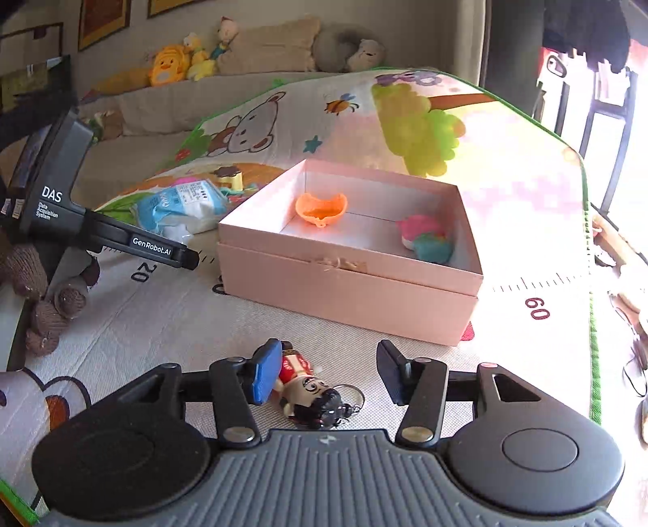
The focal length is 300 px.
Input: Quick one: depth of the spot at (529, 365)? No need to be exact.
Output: around 20 centimeters
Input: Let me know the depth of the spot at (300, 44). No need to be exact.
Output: around 106 centimeters
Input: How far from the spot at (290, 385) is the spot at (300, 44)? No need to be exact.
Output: around 142 centimeters
